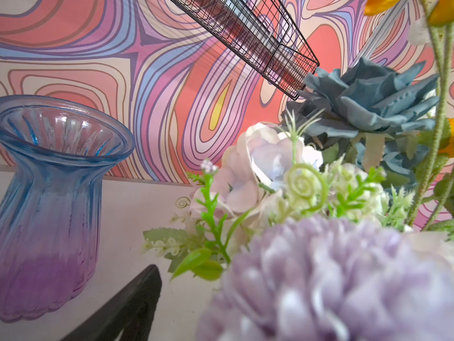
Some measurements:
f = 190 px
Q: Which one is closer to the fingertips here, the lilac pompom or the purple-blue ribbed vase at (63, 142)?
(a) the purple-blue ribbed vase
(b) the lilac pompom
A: b
